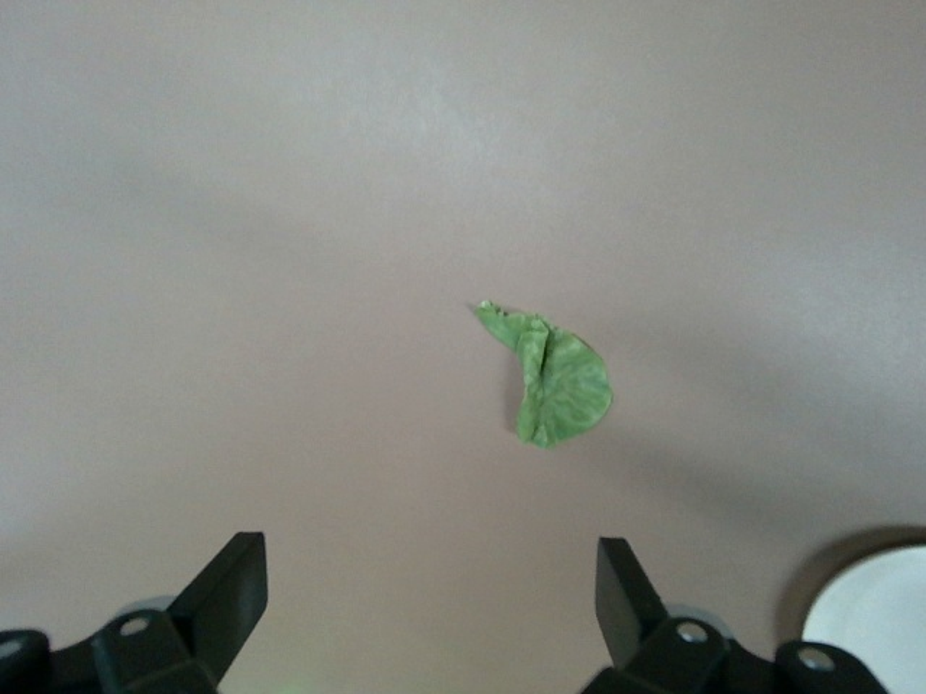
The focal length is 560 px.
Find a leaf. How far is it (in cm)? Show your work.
Pixel: (557, 382)
Endpoints: (530, 313), (574, 436)
Size in the image = sqrt((574 - 530)**2 + (436 - 313)**2) = 131 px
True size ~ 11.9 cm
Distance = focal length * true size / size in the image = 560 * 11.9 / 131 = 50.9 cm
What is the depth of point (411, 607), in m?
0.586
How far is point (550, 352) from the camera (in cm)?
49.3
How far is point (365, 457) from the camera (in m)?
0.559
